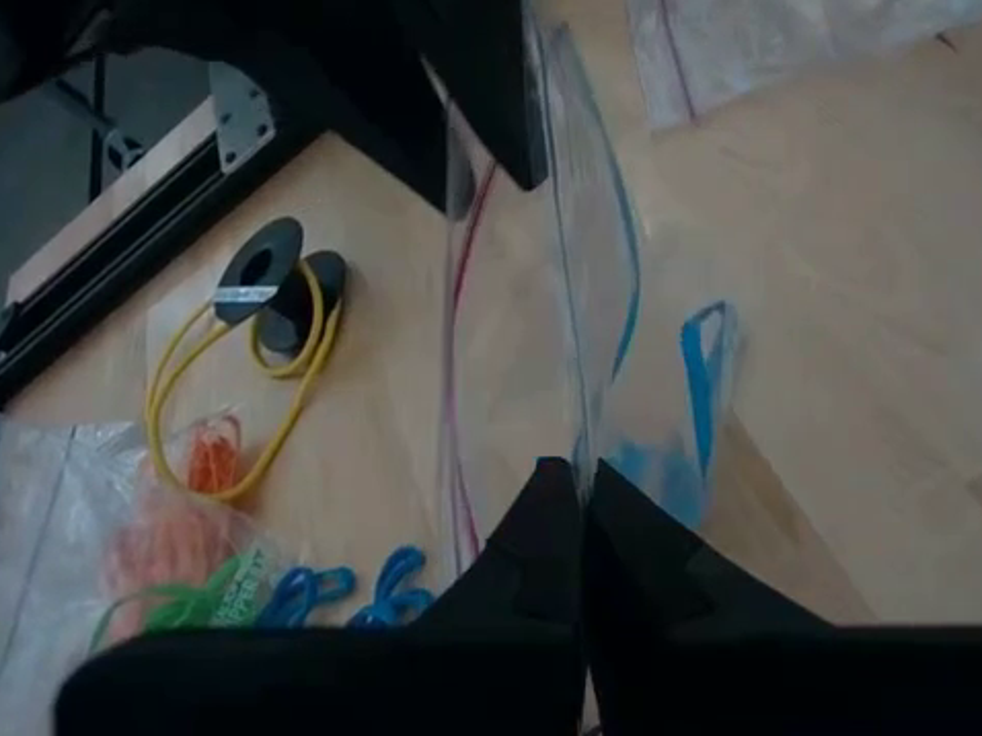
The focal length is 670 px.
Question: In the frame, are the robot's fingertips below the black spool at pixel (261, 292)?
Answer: yes

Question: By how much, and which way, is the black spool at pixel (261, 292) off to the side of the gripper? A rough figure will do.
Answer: left by 15cm

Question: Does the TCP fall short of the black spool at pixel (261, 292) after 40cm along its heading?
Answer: no

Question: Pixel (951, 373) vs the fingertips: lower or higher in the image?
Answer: higher

